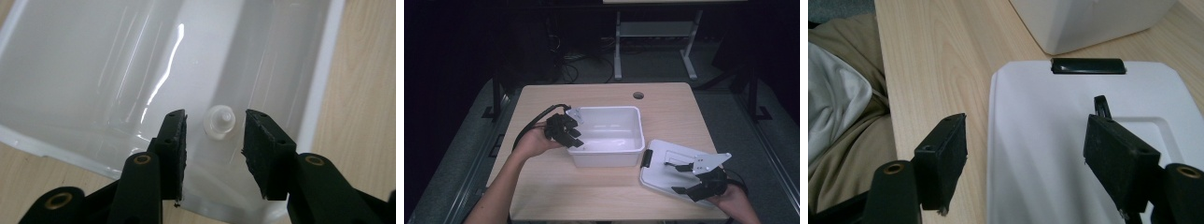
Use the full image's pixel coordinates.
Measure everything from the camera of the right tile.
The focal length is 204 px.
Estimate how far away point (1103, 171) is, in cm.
8.5
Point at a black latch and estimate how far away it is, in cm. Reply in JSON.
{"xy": [1087, 66], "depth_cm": 18.1}
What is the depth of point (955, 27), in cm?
24.3
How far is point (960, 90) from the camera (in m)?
0.204
